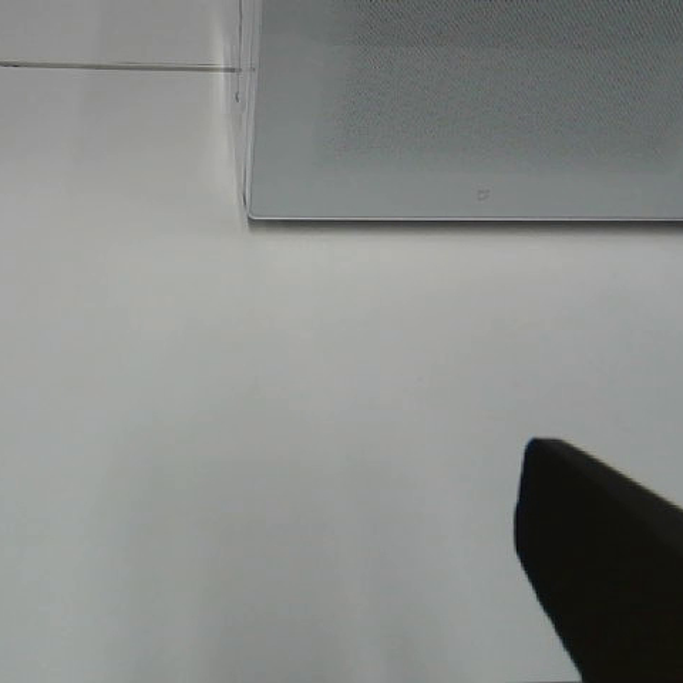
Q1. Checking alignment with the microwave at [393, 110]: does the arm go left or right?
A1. right

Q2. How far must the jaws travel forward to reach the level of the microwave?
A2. 34.6 cm

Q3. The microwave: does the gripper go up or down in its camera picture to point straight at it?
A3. up

